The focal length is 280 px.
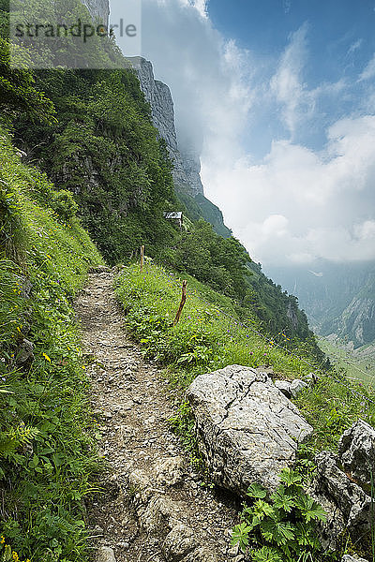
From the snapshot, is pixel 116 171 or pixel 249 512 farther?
pixel 116 171

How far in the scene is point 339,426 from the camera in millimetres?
4418

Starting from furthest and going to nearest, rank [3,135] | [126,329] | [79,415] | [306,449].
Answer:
[3,135]
[126,329]
[79,415]
[306,449]

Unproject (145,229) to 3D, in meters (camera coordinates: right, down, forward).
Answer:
(-3.89, -4.76, 26.31)

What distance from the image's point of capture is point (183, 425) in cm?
471

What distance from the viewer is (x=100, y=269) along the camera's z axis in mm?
15797

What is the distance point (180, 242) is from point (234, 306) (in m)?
11.7

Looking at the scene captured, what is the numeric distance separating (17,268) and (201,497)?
176 inches

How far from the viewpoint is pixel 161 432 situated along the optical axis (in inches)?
186

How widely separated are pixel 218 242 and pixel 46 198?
25.5 m

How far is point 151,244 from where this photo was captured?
88.5 ft

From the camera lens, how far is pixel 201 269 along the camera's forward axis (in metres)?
29.7

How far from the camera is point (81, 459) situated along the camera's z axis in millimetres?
3584

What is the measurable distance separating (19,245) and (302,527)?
5948 millimetres

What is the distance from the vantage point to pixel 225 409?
4.32 meters

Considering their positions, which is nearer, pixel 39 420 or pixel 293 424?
pixel 39 420

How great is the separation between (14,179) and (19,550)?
38.1 feet

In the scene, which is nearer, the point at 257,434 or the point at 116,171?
the point at 257,434

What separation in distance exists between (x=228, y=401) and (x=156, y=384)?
78.2 inches

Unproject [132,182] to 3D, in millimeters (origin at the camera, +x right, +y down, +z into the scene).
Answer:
(-4715, -8503, 24281)

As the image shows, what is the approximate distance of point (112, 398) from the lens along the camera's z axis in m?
5.35

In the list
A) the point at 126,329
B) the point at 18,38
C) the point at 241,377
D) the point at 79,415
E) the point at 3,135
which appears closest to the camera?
the point at 79,415

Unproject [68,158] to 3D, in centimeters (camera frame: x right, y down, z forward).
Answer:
(-899, -928, 2142)
